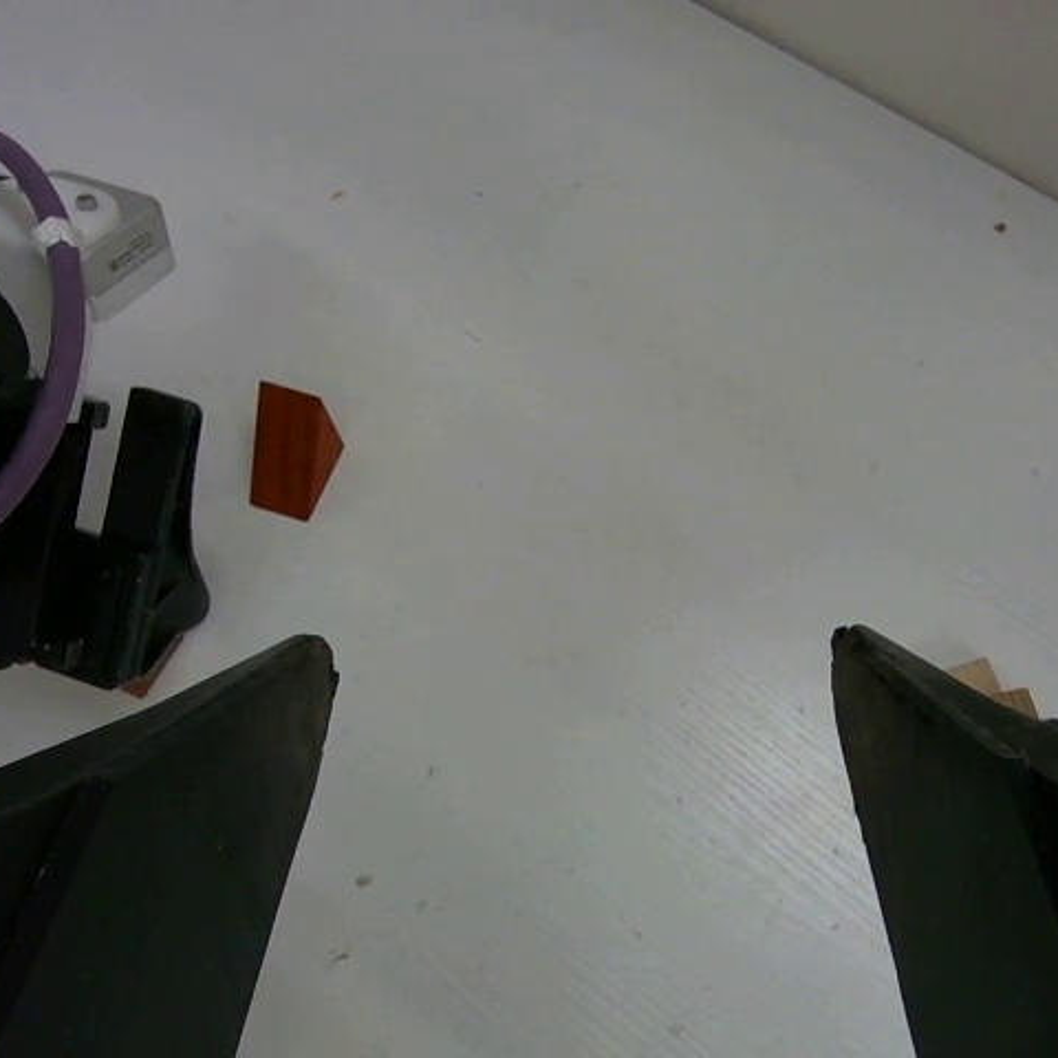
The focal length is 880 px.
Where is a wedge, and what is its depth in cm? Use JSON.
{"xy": [298, 450], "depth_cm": 37.4}
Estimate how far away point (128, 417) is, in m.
0.28
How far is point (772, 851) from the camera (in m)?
0.34
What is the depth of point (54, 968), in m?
0.08
